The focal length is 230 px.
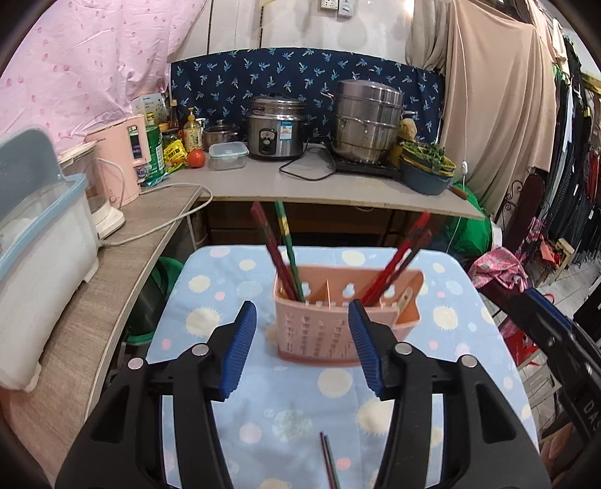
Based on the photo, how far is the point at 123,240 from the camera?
39.6 cm

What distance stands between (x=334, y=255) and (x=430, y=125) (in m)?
0.973

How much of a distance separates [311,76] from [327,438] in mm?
1260

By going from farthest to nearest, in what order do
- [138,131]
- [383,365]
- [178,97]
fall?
1. [178,97]
2. [138,131]
3. [383,365]

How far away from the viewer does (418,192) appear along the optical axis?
809 mm

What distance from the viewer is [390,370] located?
0.225 feet

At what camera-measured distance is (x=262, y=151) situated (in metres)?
0.860

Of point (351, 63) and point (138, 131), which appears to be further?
point (351, 63)

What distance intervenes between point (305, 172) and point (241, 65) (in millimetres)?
674

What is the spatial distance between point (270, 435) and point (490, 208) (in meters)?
1.572

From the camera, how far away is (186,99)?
93.0 centimetres

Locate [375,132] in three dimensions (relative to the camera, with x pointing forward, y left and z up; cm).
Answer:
(75.1, -27.4, 40.8)

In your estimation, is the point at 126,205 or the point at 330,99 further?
the point at 330,99

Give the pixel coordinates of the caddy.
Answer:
[348, 320]

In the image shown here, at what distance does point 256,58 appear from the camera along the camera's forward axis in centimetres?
82.7

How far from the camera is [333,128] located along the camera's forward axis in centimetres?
84.0

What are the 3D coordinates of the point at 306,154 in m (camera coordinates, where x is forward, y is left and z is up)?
(1.016, -0.025, 0.415)

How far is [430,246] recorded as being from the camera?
1.038m
